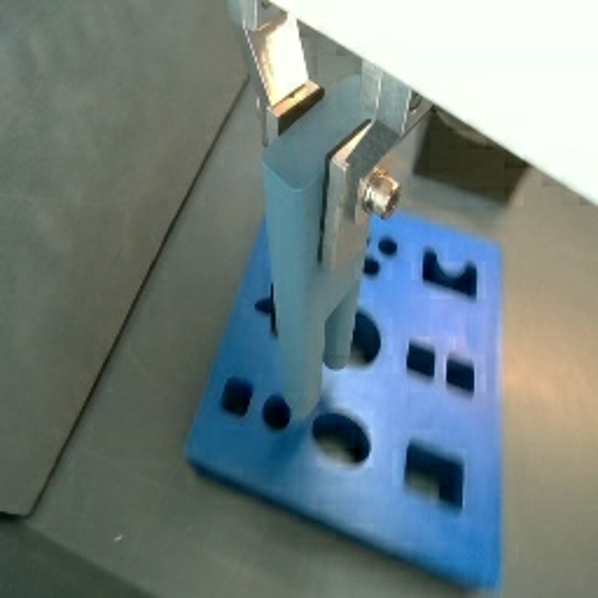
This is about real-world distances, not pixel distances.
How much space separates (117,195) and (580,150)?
38.4 cm

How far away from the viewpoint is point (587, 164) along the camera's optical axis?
0.208ft

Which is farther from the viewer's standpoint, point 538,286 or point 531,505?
point 538,286

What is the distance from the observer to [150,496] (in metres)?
0.305

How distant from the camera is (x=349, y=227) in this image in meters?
0.127

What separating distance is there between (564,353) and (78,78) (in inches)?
20.59

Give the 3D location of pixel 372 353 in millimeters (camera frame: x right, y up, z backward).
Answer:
(76, -37, -345)

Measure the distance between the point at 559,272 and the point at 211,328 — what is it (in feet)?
1.272

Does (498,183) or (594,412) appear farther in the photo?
(498,183)

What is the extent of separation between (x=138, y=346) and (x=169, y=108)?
21.0cm

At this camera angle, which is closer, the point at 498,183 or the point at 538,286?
the point at 538,286

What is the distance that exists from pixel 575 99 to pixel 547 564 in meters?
0.337

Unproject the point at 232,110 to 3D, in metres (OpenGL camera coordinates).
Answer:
(-0.082, 0.197, -0.501)

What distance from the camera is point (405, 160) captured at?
1.553 ft

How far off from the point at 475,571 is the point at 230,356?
0.211 metres

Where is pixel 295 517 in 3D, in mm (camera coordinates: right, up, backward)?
(3, -131, -295)

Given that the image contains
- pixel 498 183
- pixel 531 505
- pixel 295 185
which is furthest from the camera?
pixel 498 183

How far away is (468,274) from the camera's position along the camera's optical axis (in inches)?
13.99

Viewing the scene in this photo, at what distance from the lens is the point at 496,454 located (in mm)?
276

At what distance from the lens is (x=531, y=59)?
6.2 centimetres

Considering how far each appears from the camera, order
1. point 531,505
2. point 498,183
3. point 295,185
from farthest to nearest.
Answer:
point 498,183
point 531,505
point 295,185

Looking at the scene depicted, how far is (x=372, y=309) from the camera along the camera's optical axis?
0.325 m

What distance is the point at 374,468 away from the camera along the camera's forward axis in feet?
0.888
